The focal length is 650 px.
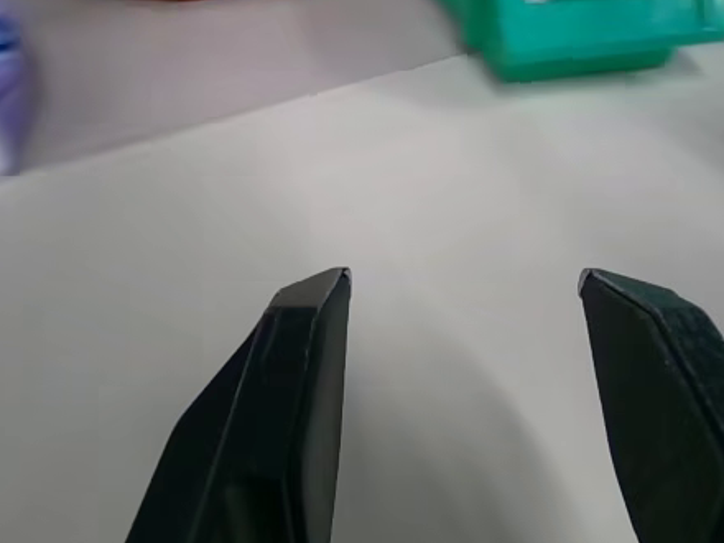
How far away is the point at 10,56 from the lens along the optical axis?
252mm

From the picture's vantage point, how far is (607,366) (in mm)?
89

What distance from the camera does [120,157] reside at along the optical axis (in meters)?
0.27

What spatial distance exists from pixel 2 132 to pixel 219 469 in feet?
0.76

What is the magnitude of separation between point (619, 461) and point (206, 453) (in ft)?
0.18

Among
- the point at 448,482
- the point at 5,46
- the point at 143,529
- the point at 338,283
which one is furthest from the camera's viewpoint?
the point at 5,46

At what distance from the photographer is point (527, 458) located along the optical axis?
0.521 feet

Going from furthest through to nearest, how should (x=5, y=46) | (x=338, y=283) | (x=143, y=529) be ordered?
(x=5, y=46), (x=338, y=283), (x=143, y=529)

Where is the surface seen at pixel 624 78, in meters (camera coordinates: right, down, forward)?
(0.132, -0.098, 0.314)

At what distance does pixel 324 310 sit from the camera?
0.08 meters

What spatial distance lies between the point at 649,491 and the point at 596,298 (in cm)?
3.0

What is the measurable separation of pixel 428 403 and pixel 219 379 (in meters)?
0.11

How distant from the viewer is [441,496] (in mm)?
152

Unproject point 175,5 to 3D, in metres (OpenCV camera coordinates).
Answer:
(-0.104, -0.149, 0.366)

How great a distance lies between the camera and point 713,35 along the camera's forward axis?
0.30m

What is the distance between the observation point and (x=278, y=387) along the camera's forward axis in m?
0.07

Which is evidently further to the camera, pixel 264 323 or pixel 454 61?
pixel 454 61

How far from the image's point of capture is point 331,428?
0.08 meters

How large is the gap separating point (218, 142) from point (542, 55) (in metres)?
0.15

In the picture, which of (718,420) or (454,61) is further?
(454,61)

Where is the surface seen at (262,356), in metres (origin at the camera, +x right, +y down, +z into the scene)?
(-0.011, 0.009, 0.073)

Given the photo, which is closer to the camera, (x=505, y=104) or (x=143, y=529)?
(x=143, y=529)

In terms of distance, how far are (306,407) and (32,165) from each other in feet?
0.78
